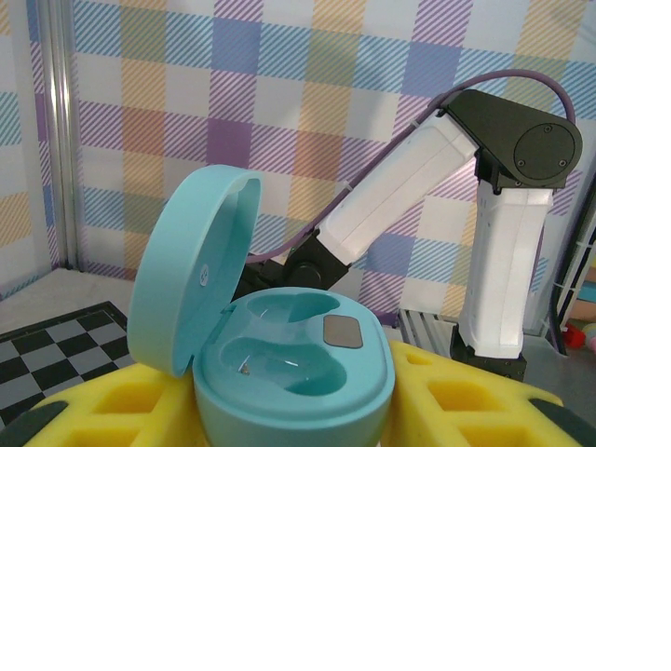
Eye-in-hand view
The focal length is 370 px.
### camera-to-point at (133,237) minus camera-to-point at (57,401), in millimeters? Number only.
743

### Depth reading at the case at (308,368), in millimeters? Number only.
75

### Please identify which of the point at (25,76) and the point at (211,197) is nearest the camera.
point at (211,197)

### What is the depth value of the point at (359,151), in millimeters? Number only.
698

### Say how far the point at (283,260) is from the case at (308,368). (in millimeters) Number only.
702

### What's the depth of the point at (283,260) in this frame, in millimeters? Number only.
774

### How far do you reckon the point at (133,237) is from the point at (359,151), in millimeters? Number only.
519

